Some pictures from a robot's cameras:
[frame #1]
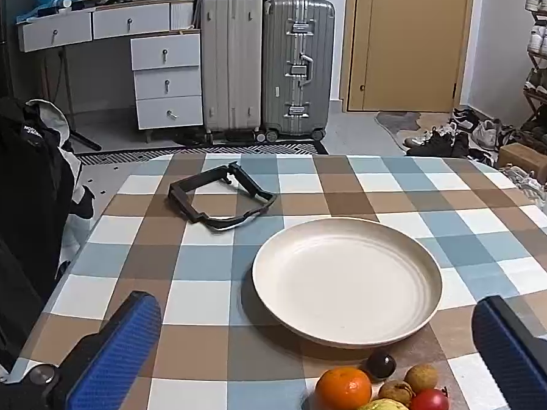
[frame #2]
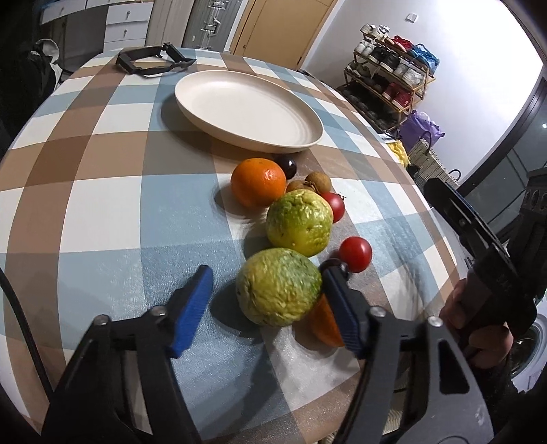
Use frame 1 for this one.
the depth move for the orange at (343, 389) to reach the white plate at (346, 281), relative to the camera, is farther
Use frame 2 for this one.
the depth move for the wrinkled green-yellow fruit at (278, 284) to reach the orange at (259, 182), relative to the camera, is farther
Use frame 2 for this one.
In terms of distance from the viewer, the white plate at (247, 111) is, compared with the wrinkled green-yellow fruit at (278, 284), farther.
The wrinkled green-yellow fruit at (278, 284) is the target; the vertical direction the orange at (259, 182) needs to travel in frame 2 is down.
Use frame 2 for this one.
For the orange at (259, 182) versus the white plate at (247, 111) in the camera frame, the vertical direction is down.
